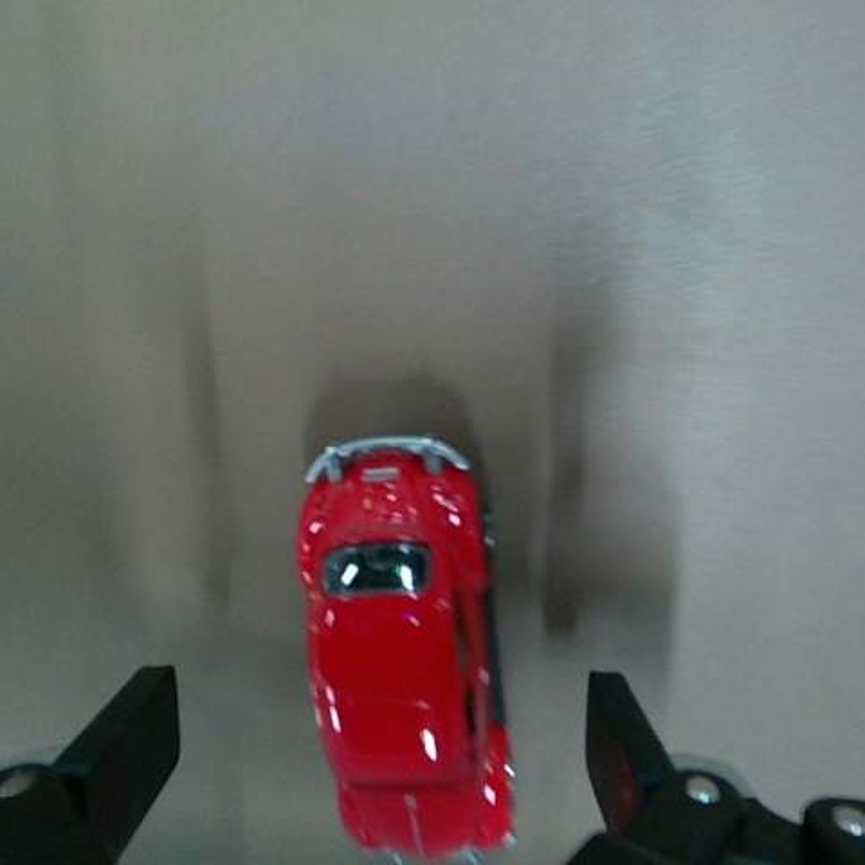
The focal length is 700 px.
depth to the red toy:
6 in
